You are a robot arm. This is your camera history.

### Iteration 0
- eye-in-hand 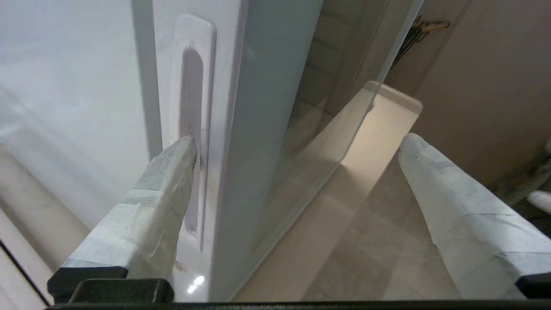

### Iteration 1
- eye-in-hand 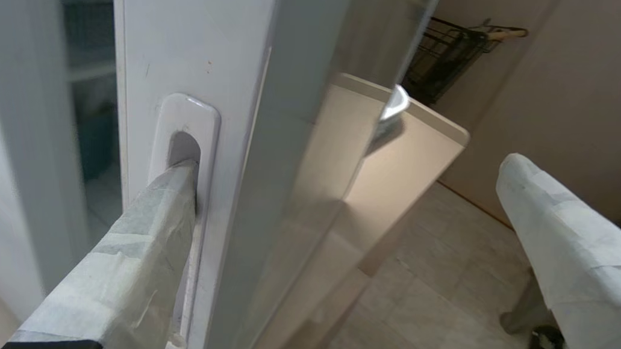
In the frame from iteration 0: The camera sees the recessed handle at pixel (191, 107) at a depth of 13 cm.
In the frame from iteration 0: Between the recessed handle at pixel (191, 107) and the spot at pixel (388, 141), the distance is 61 cm.
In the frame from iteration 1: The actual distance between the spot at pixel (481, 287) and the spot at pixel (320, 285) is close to 162 cm.
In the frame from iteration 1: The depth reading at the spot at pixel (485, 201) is 195 cm.
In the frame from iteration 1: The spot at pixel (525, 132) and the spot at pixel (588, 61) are 36 cm apart.
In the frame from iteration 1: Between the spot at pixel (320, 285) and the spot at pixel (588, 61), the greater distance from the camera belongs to the spot at pixel (588, 61).
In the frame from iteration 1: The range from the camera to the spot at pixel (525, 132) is 173 cm.
